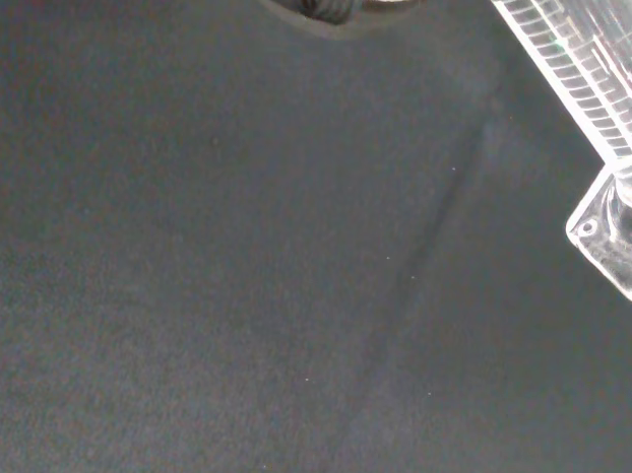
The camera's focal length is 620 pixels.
> what is distance of the spot at pixel 115,423 to the camera
The depth is 10.0 inches.
> From the camera's point of view, which is nearer: the spot at pixel 464,107 or the spot at pixel 197,222?
Looks like the spot at pixel 197,222.
> How far does the camera sit from the spot at pixel 488,104?
Depth: 12.5 inches.
> Could you work out the distance between the spot at pixel 115,423 and the spot at pixel 60,430?
Looks like 0.8 inches.
